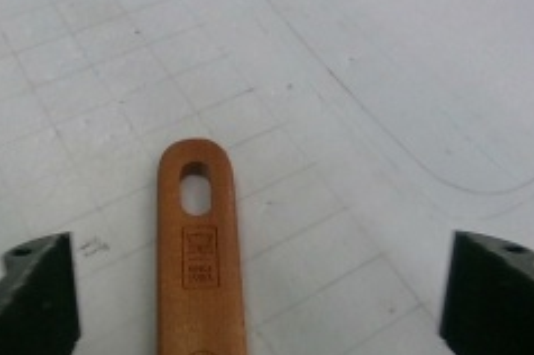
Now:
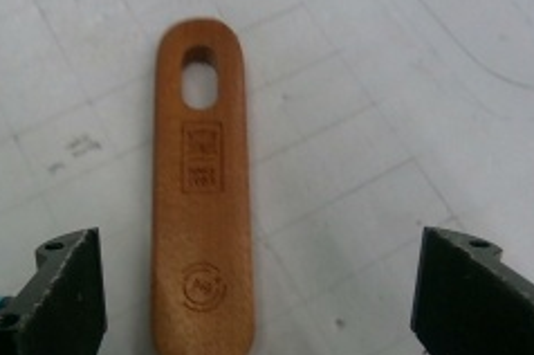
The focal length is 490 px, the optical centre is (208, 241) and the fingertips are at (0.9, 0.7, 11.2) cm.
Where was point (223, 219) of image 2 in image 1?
[220, 311]
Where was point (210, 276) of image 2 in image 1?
out of view
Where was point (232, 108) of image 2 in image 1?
[224, 214]
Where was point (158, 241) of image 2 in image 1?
[163, 332]
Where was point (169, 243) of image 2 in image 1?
[173, 334]
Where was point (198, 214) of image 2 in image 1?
[198, 307]
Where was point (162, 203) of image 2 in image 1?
[166, 298]
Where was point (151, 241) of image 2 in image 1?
[156, 332]
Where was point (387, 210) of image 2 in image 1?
[362, 299]
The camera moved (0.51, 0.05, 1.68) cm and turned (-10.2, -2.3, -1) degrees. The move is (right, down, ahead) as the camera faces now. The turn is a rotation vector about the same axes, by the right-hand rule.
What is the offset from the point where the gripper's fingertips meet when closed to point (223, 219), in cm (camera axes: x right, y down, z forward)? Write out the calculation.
Match in image 1: (220, 311)
Lens distortion: small
With the camera's turn undone = (220, 311) rotated by (10.2, 2.3, 1) degrees = (239, 224)
Shift in x = 239 − 223 = 16 px
Pixels from centre = 239 − 208 = 31 px
Depth = (focal length × move right − pixels from centre × move ahead) ÷ shift = (490 × 0.51 − 31 × 1.68) ÷ 16 = (249.9 − 52.08) ÷ 16 = 197.82 ÷ 16 = 12.4 cm
Right of the camera = (x − centre x) × depth ÷ focal length = (223 − 208) × 12.4 ÷ 490 = 0.4 cm
Down from the camera = (y − centre y) × depth ÷ focal length = (219 − 241) × 12.4 ÷ 490 = -0.6 cm
From the fingertips = (right, down, depth) − fingertips = (0.4, -0.6, 12.4) − (0.9, 0.7, 11.2) = (-0.5, -1.3, 1.2) cm
Would closing now pinch that exact spot? maybe
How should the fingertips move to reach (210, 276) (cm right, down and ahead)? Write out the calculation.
Match in image 1: out of view, so can't triangulate
Depth by eye ≈ 11.6 cm
Right of the camera = (x − centre x) × depth ÷ focal length = (210 − 208) × 11.6 ÷ 490 = 0.0 cm
Down from the camera = (y − centre y) × depth ÷ focal length = (276 − 241) × 11.6 ÷ 490 = 0.8 cm
From the fingertips = (right, down, depth) − fingertips = (0.0, 0.8, 11.6) − (0.9, 0.7, 11.2) = (-0.9, 0.1, 0.4) cm
Would closing now pinch that exact spot? yes
